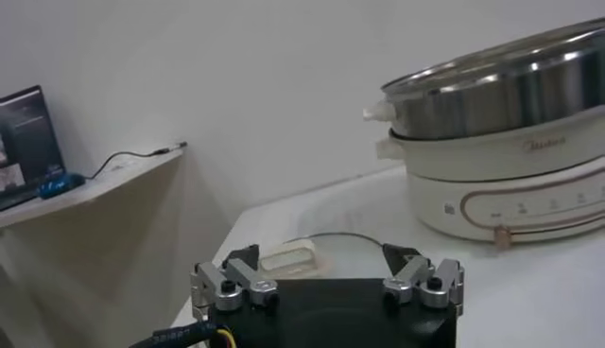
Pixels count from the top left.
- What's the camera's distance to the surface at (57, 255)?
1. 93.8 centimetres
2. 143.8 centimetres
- 1. 93.8 centimetres
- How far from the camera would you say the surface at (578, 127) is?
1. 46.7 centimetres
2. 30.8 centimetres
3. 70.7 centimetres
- 2. 30.8 centimetres
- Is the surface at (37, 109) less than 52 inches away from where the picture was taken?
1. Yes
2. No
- 1. Yes
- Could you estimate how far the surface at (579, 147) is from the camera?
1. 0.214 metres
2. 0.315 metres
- 2. 0.315 metres
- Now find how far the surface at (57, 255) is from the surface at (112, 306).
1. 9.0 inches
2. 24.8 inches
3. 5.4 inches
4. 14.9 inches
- 1. 9.0 inches
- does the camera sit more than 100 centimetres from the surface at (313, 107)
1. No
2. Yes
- 1. No
